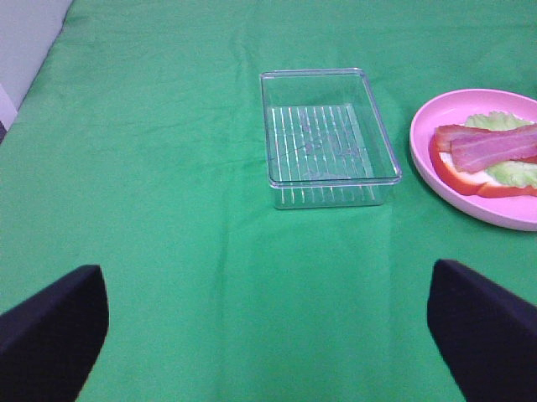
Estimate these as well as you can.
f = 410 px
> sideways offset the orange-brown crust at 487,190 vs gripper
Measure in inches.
right by 9.4
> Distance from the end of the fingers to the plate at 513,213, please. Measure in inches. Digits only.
16.0
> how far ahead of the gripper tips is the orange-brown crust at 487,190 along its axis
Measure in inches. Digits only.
12.1
